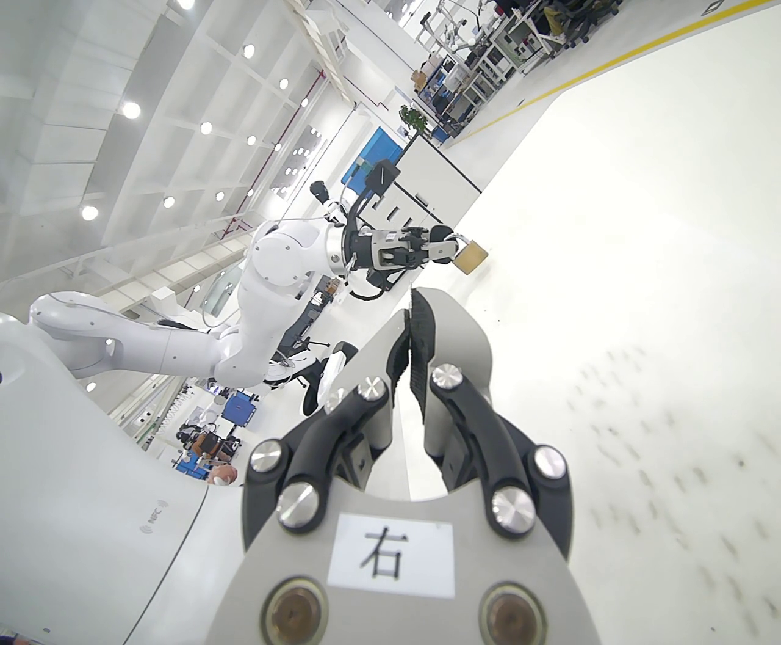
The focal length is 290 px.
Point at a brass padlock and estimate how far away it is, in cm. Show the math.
Position in the image: (473, 254)
Opposite edges: (452, 263), (473, 241)
Size in pixels = sqrt((473 - 452)**2 + (263 - 241)**2) = 30 px
Actual size ~ 4.2 cm
Depth = focal length * actual size / size in pixels = 290 * 4.2 / 30 = 40.6 cm
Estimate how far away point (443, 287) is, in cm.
51.8
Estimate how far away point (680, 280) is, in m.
0.182
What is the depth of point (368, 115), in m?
5.575
